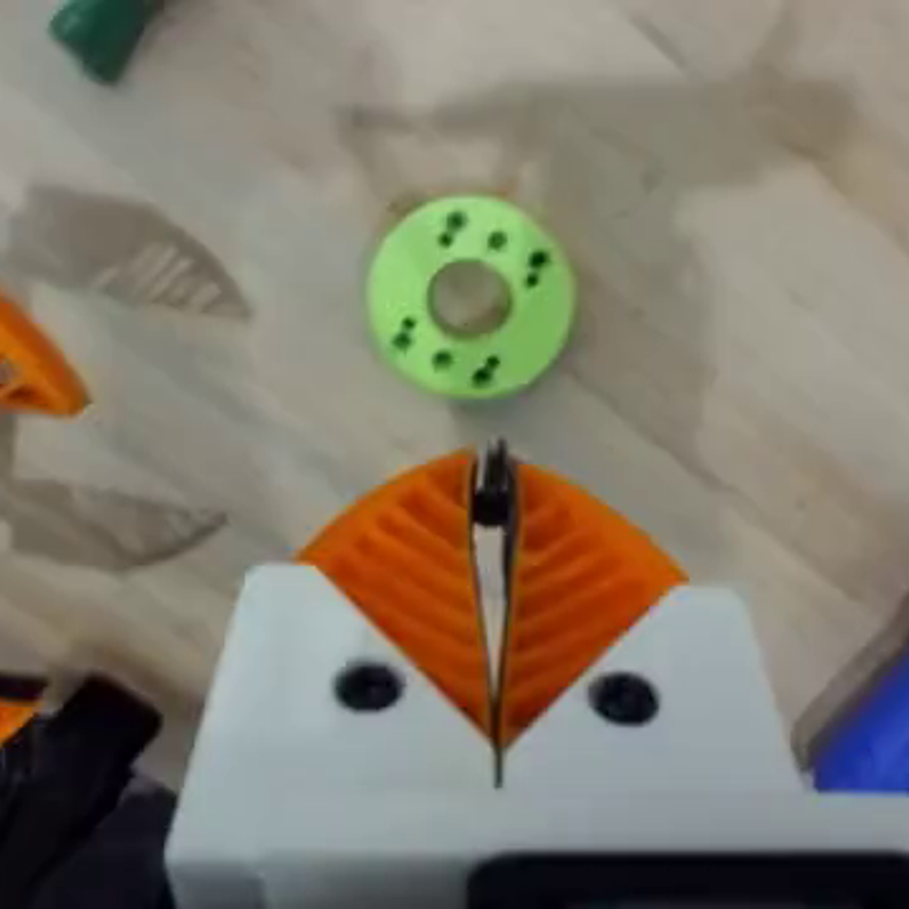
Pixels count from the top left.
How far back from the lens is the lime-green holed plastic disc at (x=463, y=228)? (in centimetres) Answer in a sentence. The z-distance from the camera to the lime-green holed plastic disc at (x=463, y=228) is 38.9 cm.
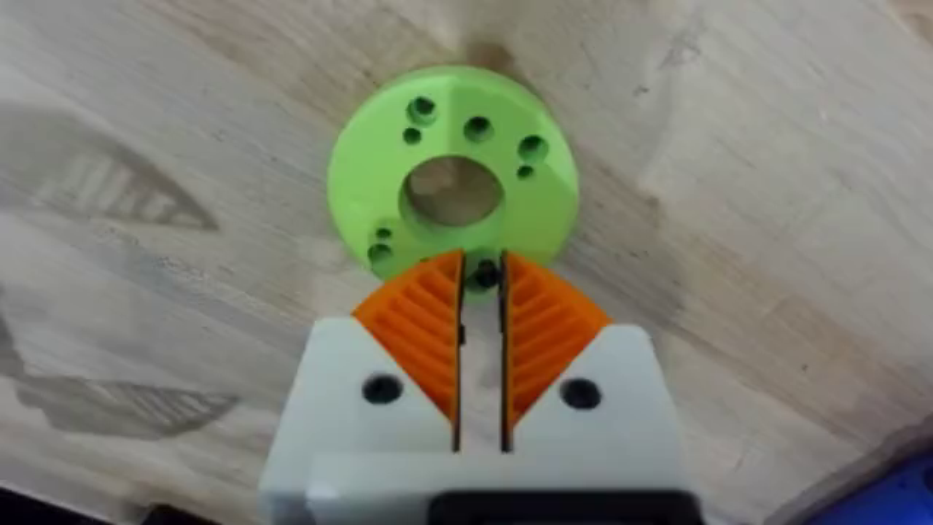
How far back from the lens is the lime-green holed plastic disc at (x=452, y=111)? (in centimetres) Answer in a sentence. The z-distance from the camera to the lime-green holed plastic disc at (x=452, y=111) is 18.2 cm.
